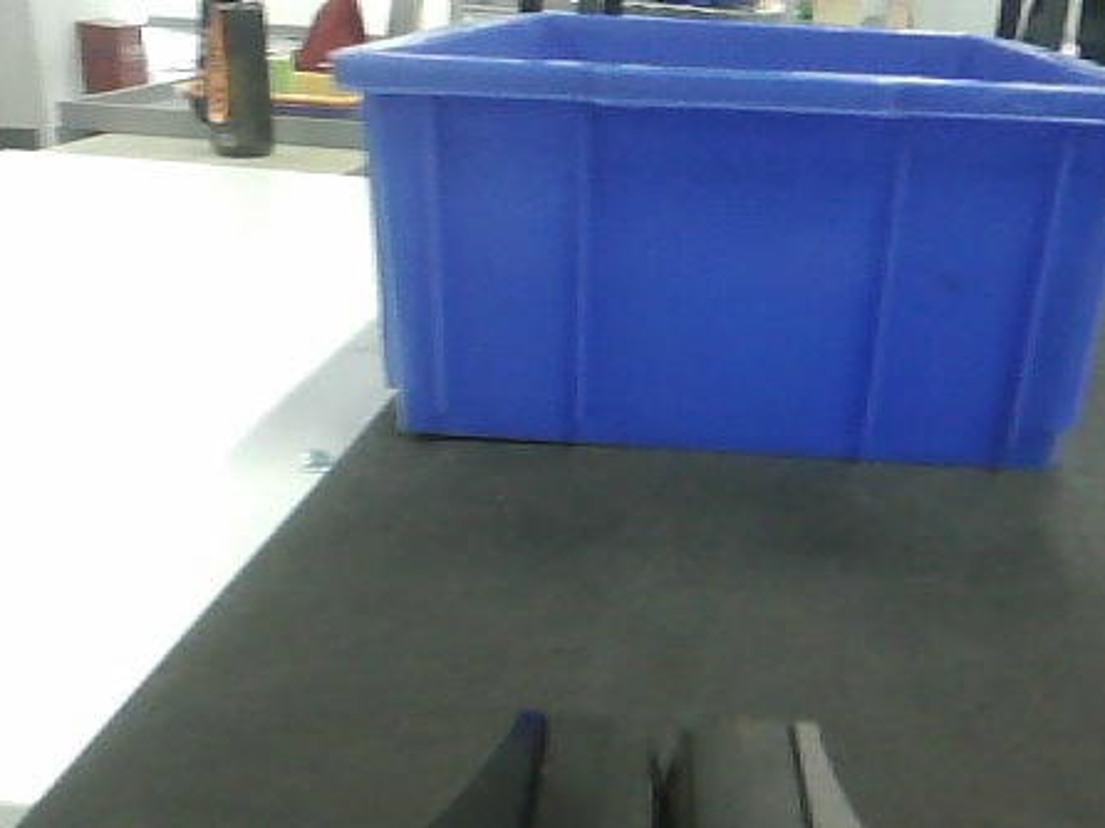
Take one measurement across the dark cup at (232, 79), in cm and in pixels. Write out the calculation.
Actual size ≈ 6.3 cm
Opposite edges: (201, 79), (268, 79)
Size in pixels = 268 − 201 = 67 px
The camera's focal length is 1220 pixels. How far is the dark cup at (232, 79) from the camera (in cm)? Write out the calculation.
Distance = focal length × actual size ÷ size in pixels = 1220 × 6.3 ÷ 67 = 114.7 cm
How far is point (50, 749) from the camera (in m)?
0.361
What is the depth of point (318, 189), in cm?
123.8
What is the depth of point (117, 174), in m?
1.284
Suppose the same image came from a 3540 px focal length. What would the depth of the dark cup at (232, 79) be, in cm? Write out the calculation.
Distance = focal length × actual size ÷ size in pixels = 3540 × 6.3 ÷ 67 = 332.9 cm
